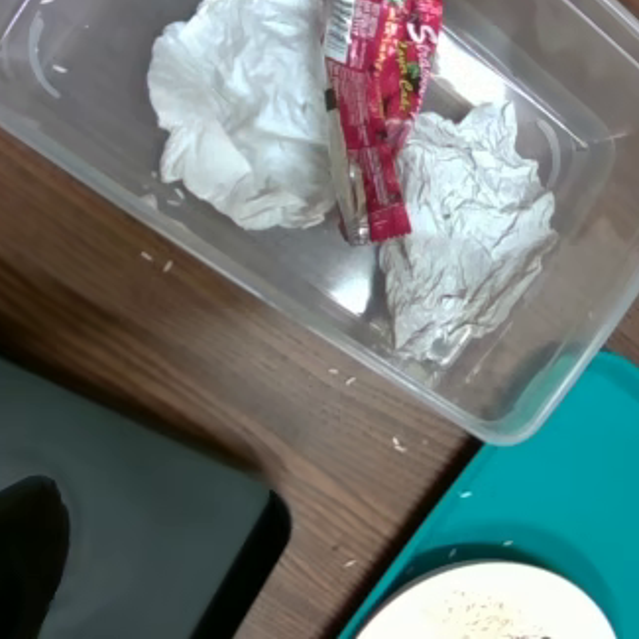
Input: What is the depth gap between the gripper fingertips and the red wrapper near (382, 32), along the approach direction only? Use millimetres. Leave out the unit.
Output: 278
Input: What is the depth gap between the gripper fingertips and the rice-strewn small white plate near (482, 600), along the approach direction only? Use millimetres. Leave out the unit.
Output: 195
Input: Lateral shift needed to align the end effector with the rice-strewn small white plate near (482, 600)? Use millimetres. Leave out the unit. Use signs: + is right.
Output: 67
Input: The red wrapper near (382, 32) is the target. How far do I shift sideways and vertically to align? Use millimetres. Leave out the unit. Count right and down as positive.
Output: 4, -46
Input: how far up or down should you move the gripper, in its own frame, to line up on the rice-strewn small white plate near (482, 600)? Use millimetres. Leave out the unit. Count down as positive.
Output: 272
